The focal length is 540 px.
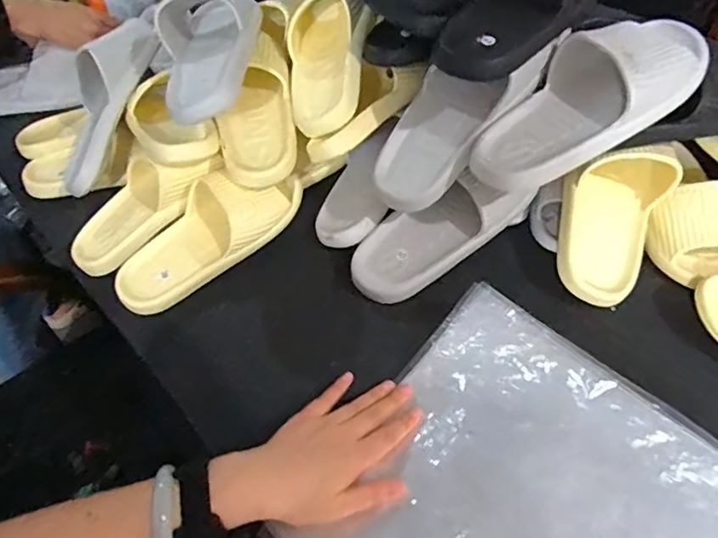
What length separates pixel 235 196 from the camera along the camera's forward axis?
62.8 cm

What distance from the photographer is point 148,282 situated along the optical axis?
0.617 m

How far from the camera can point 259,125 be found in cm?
65.4

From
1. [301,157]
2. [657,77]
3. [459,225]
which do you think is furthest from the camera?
[301,157]

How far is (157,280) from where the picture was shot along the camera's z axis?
0.619 meters

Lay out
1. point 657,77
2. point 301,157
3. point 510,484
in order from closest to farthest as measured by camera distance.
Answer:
point 510,484, point 657,77, point 301,157

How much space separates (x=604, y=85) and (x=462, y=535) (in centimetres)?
47.5

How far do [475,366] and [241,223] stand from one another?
30.4 cm

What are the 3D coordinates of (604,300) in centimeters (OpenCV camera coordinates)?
(25.7, 3.3, 57.0)

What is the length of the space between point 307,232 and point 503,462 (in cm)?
33.6

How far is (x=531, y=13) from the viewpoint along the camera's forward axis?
1.823ft

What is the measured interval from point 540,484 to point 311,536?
0.193m

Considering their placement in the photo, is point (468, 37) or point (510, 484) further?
point (468, 37)

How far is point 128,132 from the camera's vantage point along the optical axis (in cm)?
73.4

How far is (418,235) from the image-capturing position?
0.622 meters

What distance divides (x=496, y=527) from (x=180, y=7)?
65.0cm

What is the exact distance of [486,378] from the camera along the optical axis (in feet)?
1.660

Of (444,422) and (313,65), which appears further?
(313,65)

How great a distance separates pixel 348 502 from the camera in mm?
443

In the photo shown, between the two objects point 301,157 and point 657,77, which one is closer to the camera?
point 657,77

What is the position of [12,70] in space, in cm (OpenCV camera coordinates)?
(-57.3, -32.9, 90.0)

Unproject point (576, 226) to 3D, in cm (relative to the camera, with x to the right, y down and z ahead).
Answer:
(23.2, -4.5, 58.3)

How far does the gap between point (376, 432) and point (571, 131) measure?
35.2 cm
